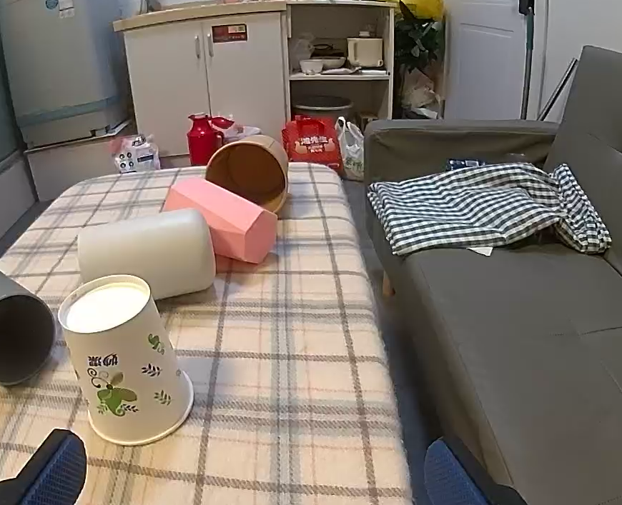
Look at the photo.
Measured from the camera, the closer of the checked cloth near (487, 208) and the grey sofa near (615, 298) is the grey sofa.
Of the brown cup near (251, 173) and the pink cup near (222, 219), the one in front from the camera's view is the pink cup.
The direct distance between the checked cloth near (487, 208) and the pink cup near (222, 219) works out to 27.4 inches.
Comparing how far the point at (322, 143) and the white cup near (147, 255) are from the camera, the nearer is the white cup near (147, 255).
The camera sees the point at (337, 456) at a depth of 9.0 inches.
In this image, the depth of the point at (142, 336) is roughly 8.4 inches.
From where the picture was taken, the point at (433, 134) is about 43.0 inches away.
